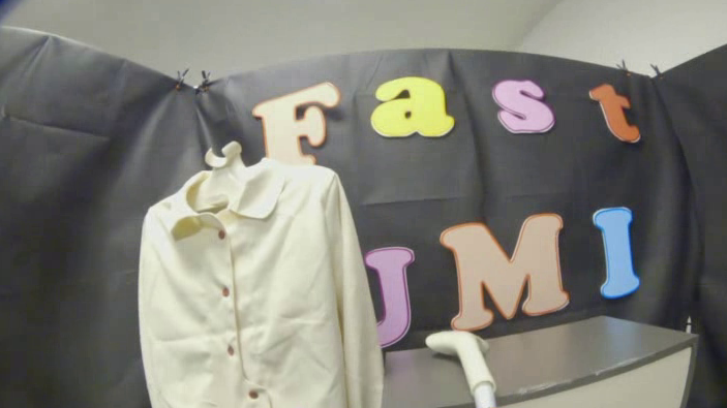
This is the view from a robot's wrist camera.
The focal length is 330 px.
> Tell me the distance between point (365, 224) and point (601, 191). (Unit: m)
0.674 metres
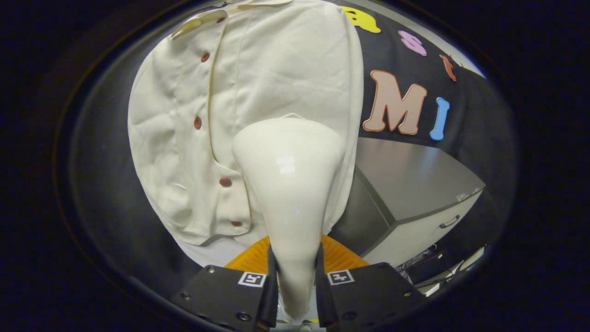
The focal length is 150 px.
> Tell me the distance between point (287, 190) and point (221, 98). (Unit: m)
0.122 metres
